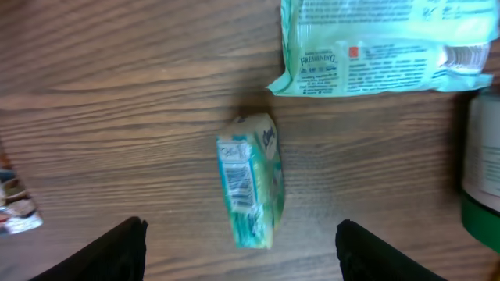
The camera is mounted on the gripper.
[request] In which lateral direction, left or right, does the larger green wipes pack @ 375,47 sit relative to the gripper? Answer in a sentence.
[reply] To grasp the larger green wipes pack @ 375,47, the jaws have to slide right.
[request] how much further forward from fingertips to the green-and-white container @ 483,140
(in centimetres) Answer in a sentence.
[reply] Depth-wise, along the approach, the green-and-white container @ 483,140 lies in front of the fingers by 4.9 centimetres.
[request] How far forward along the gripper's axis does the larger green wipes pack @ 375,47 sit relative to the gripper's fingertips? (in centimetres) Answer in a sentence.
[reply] Along where the gripper points, the separation between its tips and the larger green wipes pack @ 375,47 is 7.3 centimetres.
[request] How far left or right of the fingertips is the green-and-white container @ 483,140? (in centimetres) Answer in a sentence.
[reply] Taken left-right from the claw, the green-and-white container @ 483,140 is located 12.4 centimetres right.
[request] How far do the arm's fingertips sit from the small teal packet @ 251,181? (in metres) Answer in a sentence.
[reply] The straight-line distance between the gripper tips and the small teal packet @ 251,181 is 0.048 metres.
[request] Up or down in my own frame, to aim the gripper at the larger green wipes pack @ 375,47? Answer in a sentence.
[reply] For pointing at the larger green wipes pack @ 375,47, the required vertical shift in the end effector's frame is up.
